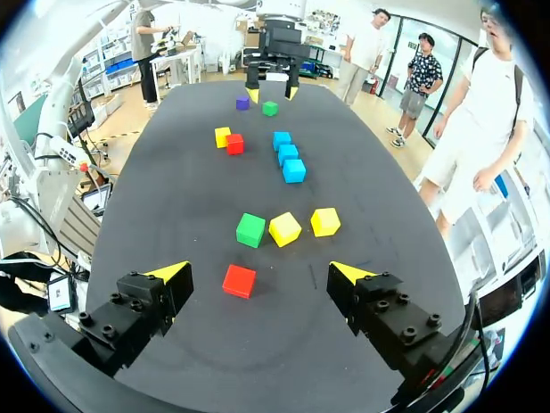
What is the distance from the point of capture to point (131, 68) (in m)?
2.276

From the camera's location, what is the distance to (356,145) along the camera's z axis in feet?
1.440

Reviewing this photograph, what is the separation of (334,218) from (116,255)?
0.333m

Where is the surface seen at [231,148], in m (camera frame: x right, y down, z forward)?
(-0.083, -0.110, 0.341)

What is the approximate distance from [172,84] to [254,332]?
3.054 metres

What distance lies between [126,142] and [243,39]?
297.1 cm

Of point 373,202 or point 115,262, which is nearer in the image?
point 115,262

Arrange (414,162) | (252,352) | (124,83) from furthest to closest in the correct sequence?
(124,83) > (414,162) > (252,352)

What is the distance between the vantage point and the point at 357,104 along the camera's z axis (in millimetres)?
2583

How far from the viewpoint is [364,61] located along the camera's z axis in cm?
134.4

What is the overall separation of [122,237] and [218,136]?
0.853 feet

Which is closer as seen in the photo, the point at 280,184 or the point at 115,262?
the point at 115,262

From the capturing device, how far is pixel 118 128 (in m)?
1.602

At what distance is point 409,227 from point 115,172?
6.276ft

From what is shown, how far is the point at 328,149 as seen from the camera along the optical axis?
408 millimetres

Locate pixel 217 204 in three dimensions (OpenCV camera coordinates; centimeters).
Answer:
(-9.0, -0.2, 28.3)

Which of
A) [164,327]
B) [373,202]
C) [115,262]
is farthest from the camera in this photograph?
[373,202]

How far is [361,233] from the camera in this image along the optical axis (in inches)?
11.17

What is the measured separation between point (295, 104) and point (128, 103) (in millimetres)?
3107

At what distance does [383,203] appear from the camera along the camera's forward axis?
33.0cm

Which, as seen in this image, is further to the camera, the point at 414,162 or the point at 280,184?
the point at 414,162

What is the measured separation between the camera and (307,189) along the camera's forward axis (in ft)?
1.069

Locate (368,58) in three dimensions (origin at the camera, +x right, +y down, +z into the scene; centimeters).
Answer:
(98.6, -149.6, 130.1)
